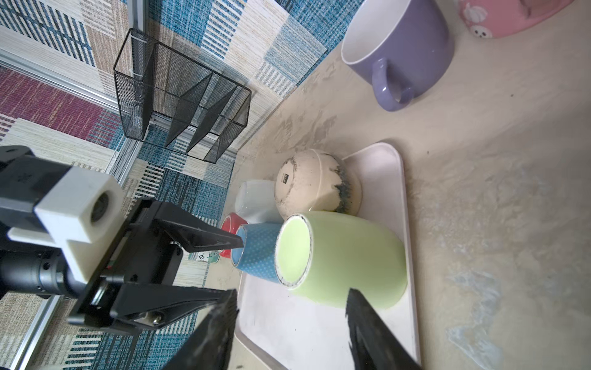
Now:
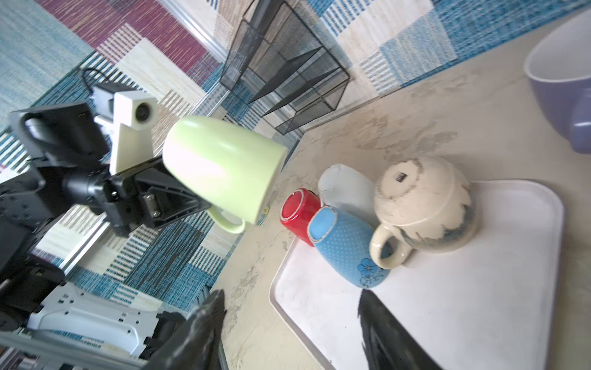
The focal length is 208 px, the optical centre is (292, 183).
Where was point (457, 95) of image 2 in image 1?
[331, 82]
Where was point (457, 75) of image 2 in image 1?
[328, 64]
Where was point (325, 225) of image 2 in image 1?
hidden
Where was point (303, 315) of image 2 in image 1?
[264, 336]
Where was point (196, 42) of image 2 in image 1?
[87, 103]
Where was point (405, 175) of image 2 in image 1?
[287, 175]
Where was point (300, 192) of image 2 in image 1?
[229, 218]
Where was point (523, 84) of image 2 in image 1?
hidden
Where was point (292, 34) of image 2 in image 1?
[182, 68]
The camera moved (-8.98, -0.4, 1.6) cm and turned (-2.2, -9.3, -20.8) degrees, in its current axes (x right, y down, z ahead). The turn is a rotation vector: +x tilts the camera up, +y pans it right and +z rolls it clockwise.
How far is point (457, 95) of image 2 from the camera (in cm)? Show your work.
Same point in image 1: (331, 82)
Lens distortion: small, but non-square pixels can throw off triangulation
Depth by eye ≈ 37.5 cm
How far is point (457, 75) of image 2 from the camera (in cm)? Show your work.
Same point in image 1: (328, 64)
Lens distortion: small, but non-square pixels can throw off triangulation
Depth by eye ≈ 40.2 cm
